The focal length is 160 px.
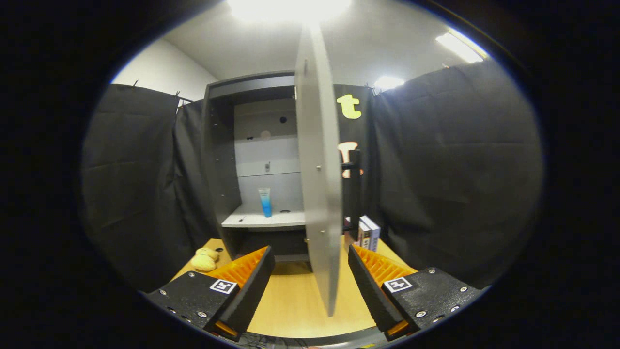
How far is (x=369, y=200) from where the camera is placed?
1199 mm

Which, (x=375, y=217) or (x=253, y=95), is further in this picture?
(x=375, y=217)

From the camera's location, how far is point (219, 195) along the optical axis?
1.751 feet

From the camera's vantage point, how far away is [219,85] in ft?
1.291

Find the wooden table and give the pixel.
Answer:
(290, 306)

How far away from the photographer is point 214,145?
51.1cm

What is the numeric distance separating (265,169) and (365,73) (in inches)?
75.54

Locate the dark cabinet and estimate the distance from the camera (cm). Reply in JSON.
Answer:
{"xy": [220, 160], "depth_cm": 56.8}

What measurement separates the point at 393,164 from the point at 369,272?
1151mm

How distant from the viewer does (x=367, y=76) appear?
1.525 metres

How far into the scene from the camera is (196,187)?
0.913 meters

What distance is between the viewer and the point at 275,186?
0.784m

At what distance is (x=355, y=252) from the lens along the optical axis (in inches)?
5.01

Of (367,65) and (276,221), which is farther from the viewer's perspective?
(367,65)

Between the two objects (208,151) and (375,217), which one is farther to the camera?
(375,217)

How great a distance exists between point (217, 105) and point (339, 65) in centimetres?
177.0

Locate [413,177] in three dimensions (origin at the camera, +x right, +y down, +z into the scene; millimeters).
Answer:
(677, -25, 933)

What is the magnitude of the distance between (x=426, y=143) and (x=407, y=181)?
0.337 metres

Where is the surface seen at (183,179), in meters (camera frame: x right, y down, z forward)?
(-0.979, -0.015, 0.890)

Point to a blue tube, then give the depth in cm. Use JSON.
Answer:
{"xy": [265, 202], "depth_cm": 57.8}
